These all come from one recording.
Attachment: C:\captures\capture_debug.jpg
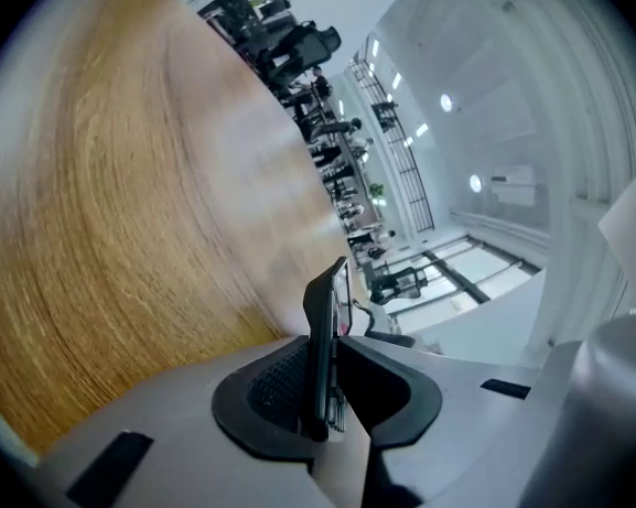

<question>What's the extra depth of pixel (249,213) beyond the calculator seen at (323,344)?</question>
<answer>Approximately 0.054 m.</answer>
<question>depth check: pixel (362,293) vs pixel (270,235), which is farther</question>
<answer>Pixel (362,293).</answer>
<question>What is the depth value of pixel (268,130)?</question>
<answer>Approximately 0.288 m.</answer>
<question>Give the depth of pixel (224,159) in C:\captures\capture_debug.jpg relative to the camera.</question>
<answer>Approximately 0.134 m.</answer>
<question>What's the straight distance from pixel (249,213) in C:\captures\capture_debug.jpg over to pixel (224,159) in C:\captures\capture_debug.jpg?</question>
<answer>Approximately 0.058 m.</answer>
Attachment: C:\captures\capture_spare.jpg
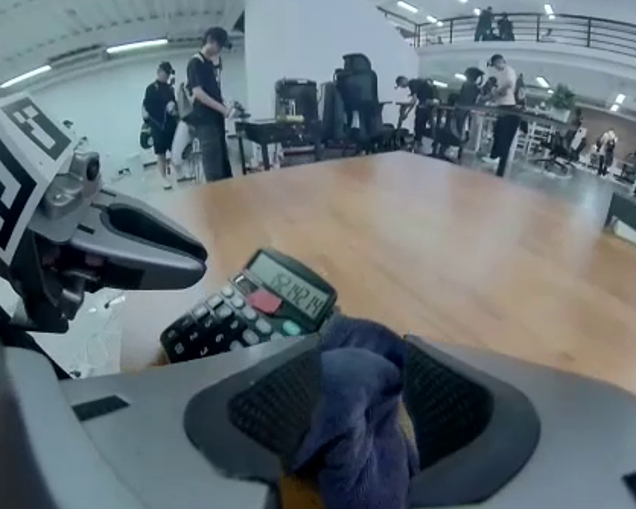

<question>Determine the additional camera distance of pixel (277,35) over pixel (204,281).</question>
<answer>Approximately 1.967 m.</answer>
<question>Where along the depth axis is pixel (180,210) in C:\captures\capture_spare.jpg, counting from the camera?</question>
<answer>Approximately 0.492 m.</answer>
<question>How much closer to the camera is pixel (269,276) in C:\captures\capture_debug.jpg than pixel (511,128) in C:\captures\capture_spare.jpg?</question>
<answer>0.811 m.</answer>
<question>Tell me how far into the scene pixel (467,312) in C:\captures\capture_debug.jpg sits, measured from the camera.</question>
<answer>Approximately 2.310 m.</answer>
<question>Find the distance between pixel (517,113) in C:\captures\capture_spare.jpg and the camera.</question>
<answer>Approximately 0.825 m.</answer>
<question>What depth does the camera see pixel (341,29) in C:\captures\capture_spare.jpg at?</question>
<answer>Approximately 2.613 m.</answer>
